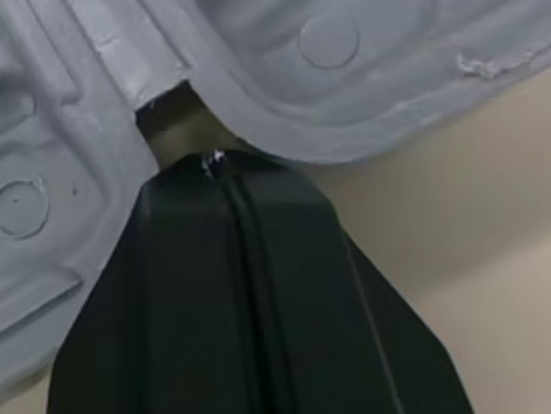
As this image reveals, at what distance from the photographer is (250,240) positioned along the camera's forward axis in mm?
73

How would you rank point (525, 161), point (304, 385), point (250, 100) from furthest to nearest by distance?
point (525, 161) → point (250, 100) → point (304, 385)

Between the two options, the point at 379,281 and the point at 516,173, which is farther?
the point at 516,173

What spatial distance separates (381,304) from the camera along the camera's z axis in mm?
73

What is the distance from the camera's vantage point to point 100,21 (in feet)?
0.32

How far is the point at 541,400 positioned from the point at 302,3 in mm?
63

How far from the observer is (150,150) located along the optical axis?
0.10m

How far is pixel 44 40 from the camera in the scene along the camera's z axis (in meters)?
0.10

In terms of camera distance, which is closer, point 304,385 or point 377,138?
point 304,385

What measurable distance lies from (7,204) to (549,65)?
71 millimetres

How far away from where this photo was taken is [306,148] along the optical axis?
0.10 m

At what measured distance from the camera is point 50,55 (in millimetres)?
99

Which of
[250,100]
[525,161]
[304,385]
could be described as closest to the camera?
[304,385]

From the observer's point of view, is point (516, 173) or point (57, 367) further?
point (516, 173)

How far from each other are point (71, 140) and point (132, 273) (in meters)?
0.04

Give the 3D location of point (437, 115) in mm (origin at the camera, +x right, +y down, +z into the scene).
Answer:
(20, -11, 104)

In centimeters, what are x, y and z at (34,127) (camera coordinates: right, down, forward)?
(-3.2, -1.0, 10.5)

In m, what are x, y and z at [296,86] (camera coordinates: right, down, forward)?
(0.003, -0.016, 0.106)

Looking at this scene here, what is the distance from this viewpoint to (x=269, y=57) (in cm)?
10.8

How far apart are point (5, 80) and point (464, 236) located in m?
0.07

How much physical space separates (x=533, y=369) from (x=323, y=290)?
63 mm

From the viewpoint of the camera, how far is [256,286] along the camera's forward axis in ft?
0.23
